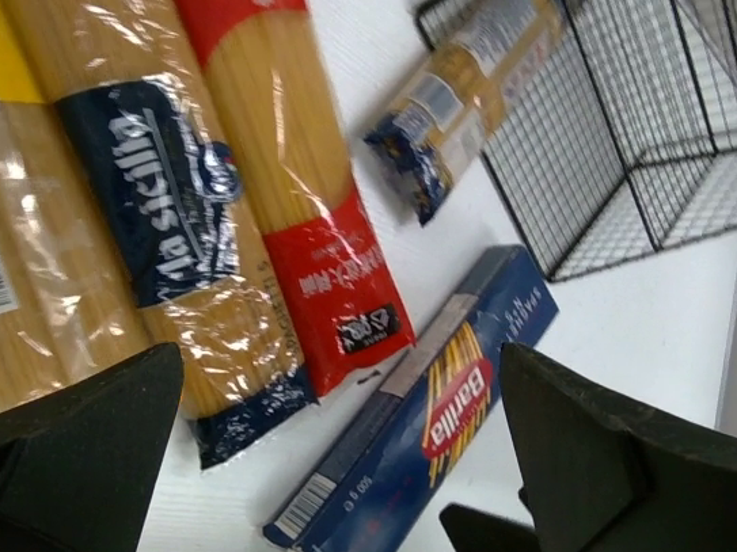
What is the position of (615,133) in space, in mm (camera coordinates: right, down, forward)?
(251, -145, 547)

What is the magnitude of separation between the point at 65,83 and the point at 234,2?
0.094m

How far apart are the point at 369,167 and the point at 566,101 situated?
244 mm

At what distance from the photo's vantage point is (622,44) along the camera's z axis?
1.814 feet

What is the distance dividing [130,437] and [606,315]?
20.33 inches

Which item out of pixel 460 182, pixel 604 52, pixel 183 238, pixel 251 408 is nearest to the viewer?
pixel 183 238

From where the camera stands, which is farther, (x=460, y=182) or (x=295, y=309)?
(x=460, y=182)

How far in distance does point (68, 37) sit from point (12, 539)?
0.222 meters

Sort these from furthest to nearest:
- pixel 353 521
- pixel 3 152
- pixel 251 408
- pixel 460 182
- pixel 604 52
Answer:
1. pixel 604 52
2. pixel 460 182
3. pixel 353 521
4. pixel 251 408
5. pixel 3 152

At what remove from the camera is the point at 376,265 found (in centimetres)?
32.1

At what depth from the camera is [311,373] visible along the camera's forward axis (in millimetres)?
317

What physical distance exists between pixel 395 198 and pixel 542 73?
8.27 inches

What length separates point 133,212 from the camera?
9.63 inches

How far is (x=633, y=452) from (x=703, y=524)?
0.017m

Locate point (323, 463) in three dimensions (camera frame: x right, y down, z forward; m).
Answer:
(-0.028, 0.119, 0.332)

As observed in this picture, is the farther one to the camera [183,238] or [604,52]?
[604,52]

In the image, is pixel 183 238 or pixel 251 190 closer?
pixel 183 238

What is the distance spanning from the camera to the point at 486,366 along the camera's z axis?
373 mm

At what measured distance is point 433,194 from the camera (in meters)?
0.360

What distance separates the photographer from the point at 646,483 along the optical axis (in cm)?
7.4

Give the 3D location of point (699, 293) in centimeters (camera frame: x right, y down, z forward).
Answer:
(41.8, 2.3, 67.3)

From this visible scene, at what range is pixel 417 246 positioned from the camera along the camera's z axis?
0.389 meters

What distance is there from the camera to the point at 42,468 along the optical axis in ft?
0.273
